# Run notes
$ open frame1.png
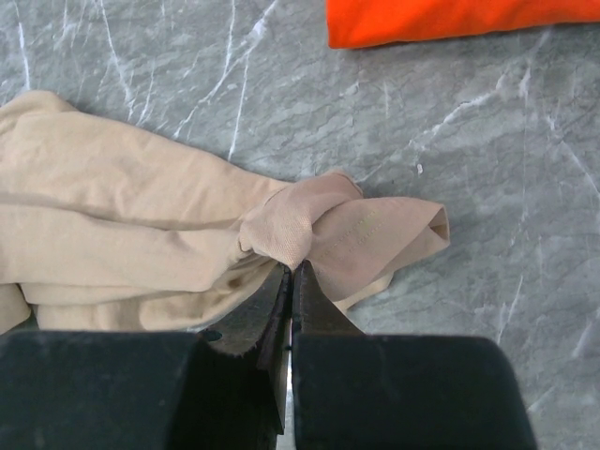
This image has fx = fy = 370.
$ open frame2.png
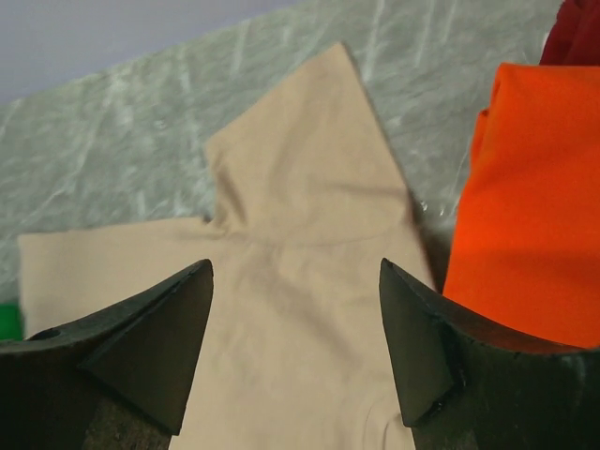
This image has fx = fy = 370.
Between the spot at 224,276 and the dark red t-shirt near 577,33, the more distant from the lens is the spot at 224,276.
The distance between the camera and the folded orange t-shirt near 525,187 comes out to 203 millimetres.
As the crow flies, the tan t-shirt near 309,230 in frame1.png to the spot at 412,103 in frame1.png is 176 millimetres.
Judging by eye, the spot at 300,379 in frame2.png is 352 millimetres from the camera.
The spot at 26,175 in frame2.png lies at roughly 563 millimetres from the camera.
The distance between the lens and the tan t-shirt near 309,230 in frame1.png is 148 millimetres.
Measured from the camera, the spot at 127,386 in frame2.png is 80 millimetres away.
